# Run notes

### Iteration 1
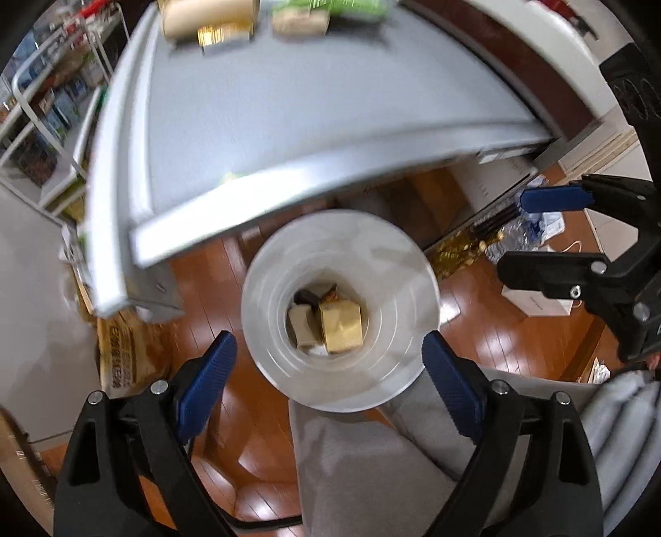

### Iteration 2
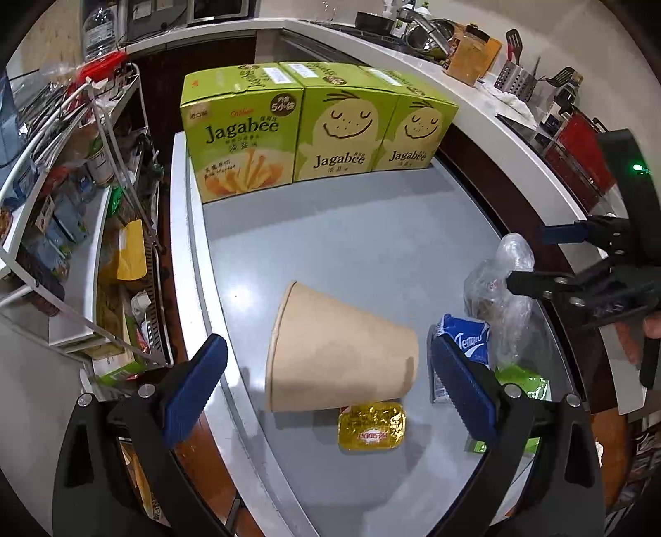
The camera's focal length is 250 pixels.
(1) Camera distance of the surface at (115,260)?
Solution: approx. 20.9 inches
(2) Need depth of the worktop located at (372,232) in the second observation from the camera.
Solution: approx. 10.0 inches
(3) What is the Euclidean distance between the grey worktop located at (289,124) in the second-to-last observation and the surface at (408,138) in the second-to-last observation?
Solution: approx. 2.6 inches
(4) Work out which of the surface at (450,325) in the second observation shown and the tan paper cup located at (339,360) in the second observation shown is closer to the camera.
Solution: the tan paper cup located at (339,360) in the second observation shown
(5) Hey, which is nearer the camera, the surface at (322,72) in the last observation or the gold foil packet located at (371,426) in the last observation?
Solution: the gold foil packet located at (371,426) in the last observation
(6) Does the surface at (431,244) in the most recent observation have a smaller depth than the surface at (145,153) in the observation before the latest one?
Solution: nope
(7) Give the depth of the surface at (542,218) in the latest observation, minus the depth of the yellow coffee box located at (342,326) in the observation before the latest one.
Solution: -10.8 inches
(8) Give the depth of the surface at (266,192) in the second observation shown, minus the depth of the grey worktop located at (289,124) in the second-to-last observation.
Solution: 5.2 inches
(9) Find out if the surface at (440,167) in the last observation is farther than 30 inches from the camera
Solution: nope
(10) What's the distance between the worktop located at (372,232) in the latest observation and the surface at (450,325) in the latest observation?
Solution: approx. 4.8 inches
